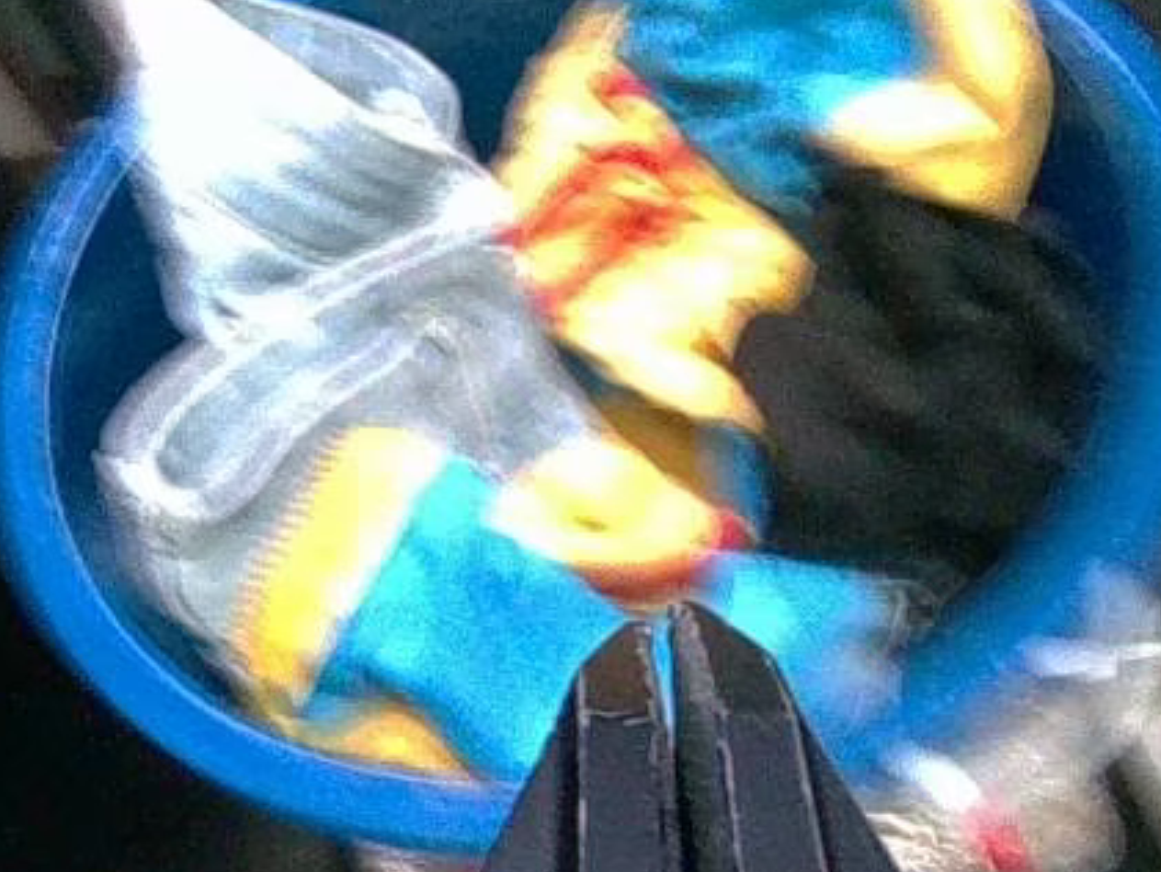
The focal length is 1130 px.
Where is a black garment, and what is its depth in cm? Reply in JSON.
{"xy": [927, 384], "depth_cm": 29.0}
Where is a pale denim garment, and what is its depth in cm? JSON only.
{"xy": [337, 274], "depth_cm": 33.8}
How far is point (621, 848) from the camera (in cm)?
7.9
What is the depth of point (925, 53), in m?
0.337
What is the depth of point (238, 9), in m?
0.360
